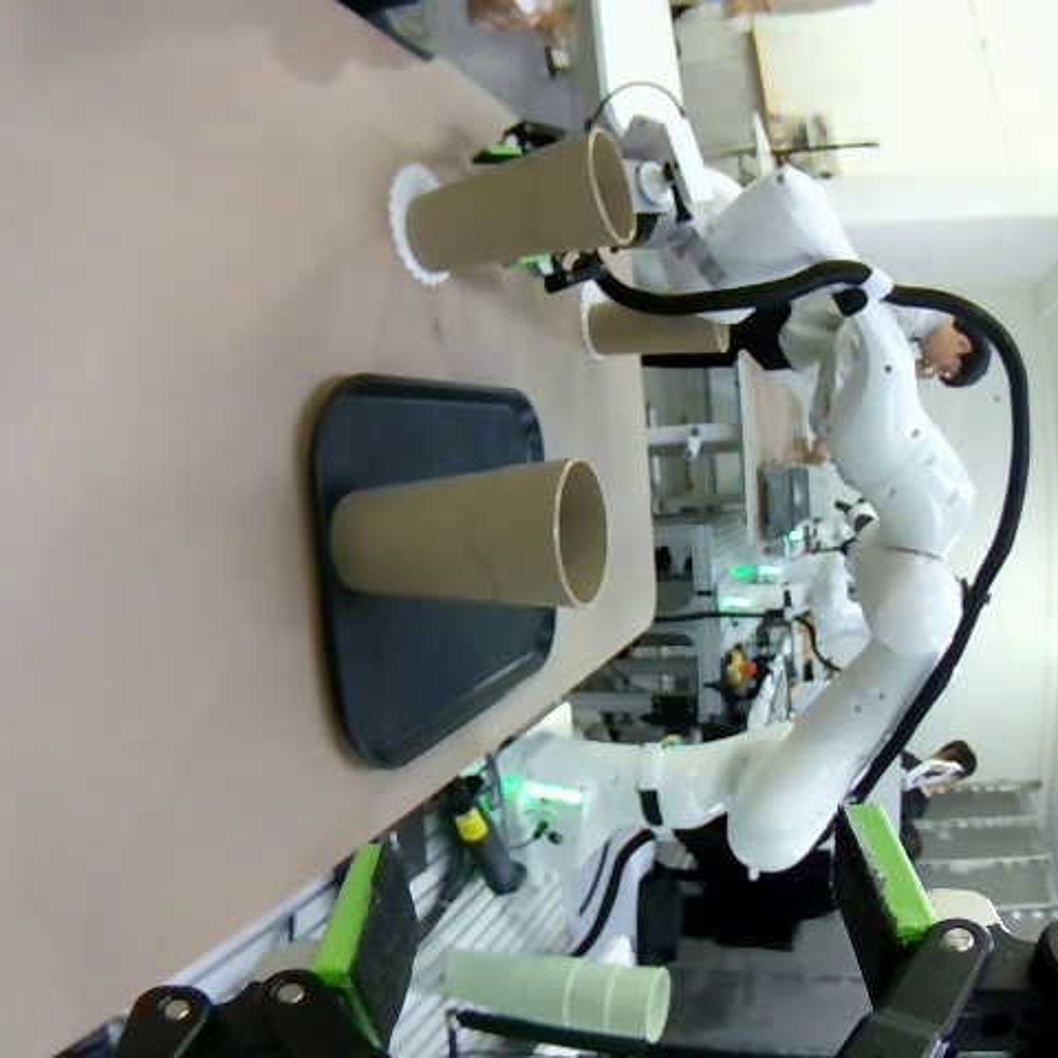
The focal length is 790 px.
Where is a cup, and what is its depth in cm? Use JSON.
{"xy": [514, 534], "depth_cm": 42.2}
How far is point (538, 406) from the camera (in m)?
0.80
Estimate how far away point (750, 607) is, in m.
2.64
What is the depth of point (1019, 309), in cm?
420.3
